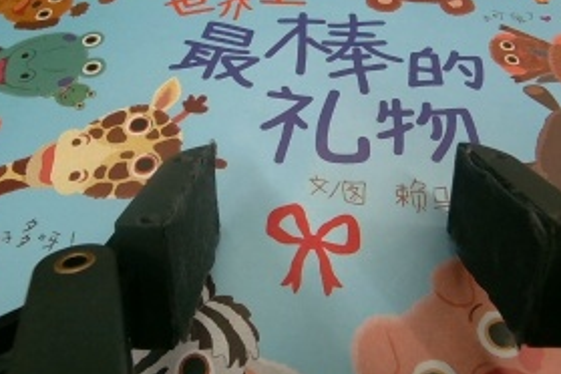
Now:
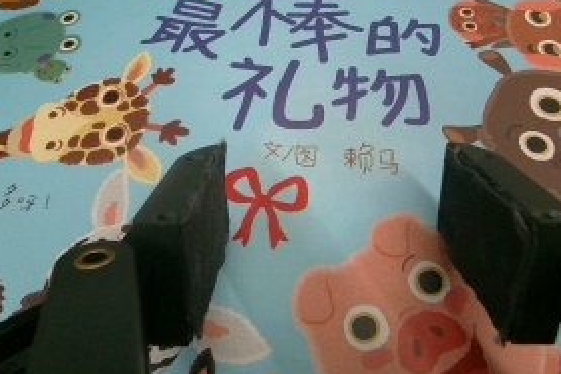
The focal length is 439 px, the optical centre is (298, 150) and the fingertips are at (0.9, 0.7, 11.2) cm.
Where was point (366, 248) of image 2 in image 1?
[428, 295]
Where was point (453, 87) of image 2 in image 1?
[502, 122]
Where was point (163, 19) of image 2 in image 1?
[192, 43]
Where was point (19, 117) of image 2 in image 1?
[38, 145]
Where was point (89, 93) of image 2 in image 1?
[115, 120]
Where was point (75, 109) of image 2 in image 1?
[100, 137]
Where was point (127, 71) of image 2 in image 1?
[156, 97]
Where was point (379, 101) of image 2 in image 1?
[426, 135]
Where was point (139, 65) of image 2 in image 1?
[169, 91]
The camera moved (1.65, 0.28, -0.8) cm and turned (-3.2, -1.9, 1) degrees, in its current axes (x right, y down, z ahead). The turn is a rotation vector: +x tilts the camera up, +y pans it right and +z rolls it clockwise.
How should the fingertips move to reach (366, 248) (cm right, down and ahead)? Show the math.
In image 1: (428, 295)
Lens distortion: small
With the camera's turn undone = (428, 295) rotated by (3.2, 1.9, -1) degrees = (444, 267)
Parallax in x = 444 − 366 = 78 px
Pixels from centre = 444 − 298 = 146 px
Depth = (focal length × move right − pixels from centre × move ahead) / parallax = (439 × 1.65 − 146 × (-0.8)) / 78 = (724.35 − (-116.8)) / 78 = 841.15 / 78 = 10.8 cm
Right of the camera = (x − centre x) × depth / focal length = (366 − 298) × 10.8 / 439 = 1.7 cm
Down from the camera = (y − centre y) × depth / focal length = (248 − 150) × 10.8 / 439 = 2.4 cm
From the fingertips = (right, down, depth) − fingertips = (1.7, 2.4, 10.8) − (0.9, 0.7, 11.2) = (0.8, 1.7, -0.4) cm
Would closing now pinch that exact spot? maybe
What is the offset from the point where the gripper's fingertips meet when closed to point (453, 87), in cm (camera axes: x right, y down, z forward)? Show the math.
In image 1: (502, 122)
Lens distortion: small
With the camera's turn undone = (502, 122) rotated by (3.2, 1.9, -1) degrees = (520, 93)
Parallax in x = 520 − 453 = 67 px
Pixels from centre = 520 − 298 = 222 px
Depth = (focal length × move right − pixels from centre × move ahead) / parallax = (439 × 1.65 − 222 × (-0.8)) / 67 = (724.35 − (-177.6)) / 67 = 901.95 / 67 = 13.5 cm
Right of the camera = (x − centre x) × depth / focal length = (453 − 298) × 13.5 / 439 = 4.8 cm
Down from the camera = (y − centre y) × depth / focal length = (87 − 150) × 13.5 / 439 = -1.9 cm
From the fingertips = (right, down, depth) − fingertips = (4.8, -1.9, 13.5) − (0.9, 0.7, 11.2) = (3.9, -2.6, 2.3) cm
Would closing now pinch that exact spot? no
